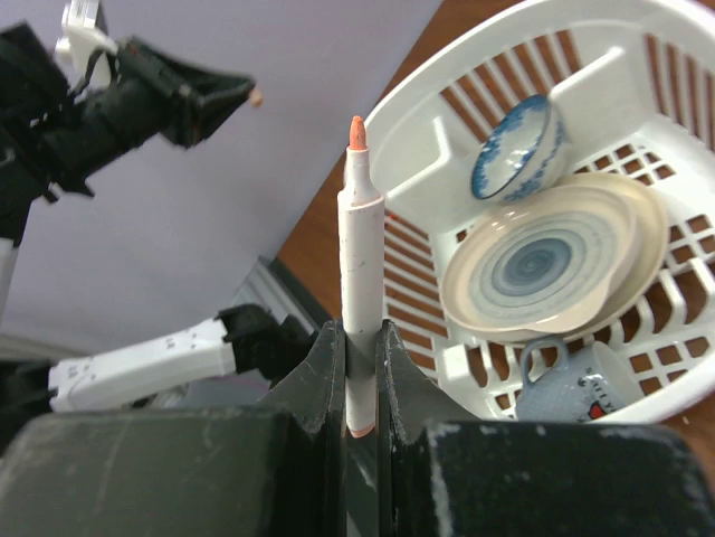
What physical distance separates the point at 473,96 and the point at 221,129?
41.9 centimetres

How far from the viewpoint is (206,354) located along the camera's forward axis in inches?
20.78

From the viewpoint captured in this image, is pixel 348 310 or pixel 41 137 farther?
pixel 41 137

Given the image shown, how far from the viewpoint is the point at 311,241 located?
2.590 ft

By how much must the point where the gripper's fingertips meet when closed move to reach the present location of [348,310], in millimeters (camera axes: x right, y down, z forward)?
(-4, -8, -20)

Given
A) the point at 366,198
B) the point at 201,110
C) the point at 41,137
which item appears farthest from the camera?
the point at 201,110

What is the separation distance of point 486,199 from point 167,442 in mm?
442

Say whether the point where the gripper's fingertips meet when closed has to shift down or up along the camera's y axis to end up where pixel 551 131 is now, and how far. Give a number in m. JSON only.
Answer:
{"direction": "up", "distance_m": 0.149}

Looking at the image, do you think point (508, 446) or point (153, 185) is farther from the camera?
point (153, 185)

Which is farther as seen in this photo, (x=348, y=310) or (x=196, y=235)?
(x=196, y=235)

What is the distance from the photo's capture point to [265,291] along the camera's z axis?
821mm

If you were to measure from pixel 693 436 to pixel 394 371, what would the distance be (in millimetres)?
69

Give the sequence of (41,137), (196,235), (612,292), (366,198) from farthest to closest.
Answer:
(196,235) > (41,137) > (612,292) > (366,198)

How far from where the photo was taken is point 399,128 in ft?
1.70

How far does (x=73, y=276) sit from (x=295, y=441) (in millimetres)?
821

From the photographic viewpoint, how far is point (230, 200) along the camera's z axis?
0.79 meters

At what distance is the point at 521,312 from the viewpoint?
378mm

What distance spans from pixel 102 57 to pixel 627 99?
501mm

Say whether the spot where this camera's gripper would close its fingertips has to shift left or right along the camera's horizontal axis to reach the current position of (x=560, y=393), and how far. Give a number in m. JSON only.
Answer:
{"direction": "right", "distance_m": 0.157}

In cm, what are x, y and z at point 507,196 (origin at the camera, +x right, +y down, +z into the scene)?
(14.0, -7.8, 43.4)

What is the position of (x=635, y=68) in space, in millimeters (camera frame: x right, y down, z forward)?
(243, -186, 392)

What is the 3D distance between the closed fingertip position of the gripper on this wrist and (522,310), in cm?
26.7

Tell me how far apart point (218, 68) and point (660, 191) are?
0.63m

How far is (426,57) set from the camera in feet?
2.50

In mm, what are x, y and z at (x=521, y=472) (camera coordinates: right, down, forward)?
(11, 14, 32)

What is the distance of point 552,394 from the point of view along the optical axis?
355 mm

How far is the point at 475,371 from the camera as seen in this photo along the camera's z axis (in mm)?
450
